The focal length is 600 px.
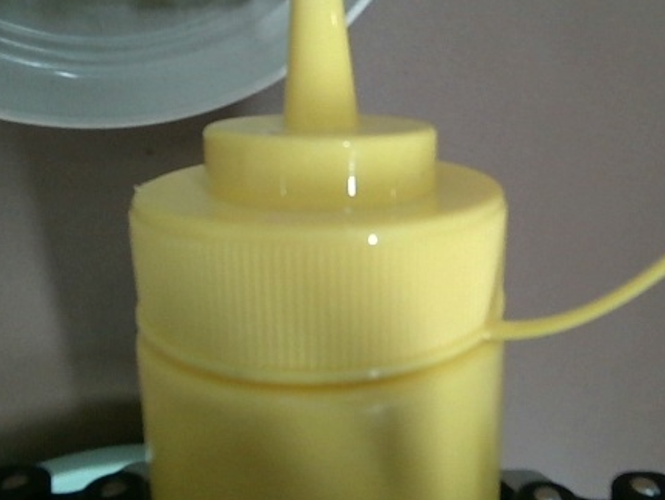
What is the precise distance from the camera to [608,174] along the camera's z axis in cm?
28.5

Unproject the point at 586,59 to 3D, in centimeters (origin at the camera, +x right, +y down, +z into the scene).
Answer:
(11.1, -8.3, 24.8)

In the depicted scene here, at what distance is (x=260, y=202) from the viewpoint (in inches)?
3.22

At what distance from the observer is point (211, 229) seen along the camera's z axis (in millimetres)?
76

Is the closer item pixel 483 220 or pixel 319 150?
pixel 319 150

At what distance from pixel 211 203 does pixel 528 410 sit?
0.322 meters

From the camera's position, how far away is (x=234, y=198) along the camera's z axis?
0.277 feet

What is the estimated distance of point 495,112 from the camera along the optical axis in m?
0.246

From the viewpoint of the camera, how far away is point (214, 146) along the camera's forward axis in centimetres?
8.7

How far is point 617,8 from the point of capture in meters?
0.240

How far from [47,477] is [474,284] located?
0.270 ft

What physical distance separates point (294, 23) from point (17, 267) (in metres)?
0.167

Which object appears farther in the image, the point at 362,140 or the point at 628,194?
the point at 628,194

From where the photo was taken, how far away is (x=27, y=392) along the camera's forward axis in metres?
0.242

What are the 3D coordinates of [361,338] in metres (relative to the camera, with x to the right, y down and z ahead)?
(0.004, 0.011, 0.077)

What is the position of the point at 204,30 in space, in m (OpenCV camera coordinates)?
(-0.040, -0.070, 0.190)

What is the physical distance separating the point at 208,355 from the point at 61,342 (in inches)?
7.01

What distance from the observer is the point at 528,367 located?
13.32 inches

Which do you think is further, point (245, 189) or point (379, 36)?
point (379, 36)

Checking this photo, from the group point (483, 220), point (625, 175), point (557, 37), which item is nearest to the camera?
point (483, 220)

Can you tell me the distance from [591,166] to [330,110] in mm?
226

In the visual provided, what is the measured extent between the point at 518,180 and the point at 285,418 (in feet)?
0.708

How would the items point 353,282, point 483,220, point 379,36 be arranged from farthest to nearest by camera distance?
point 379,36 > point 483,220 > point 353,282
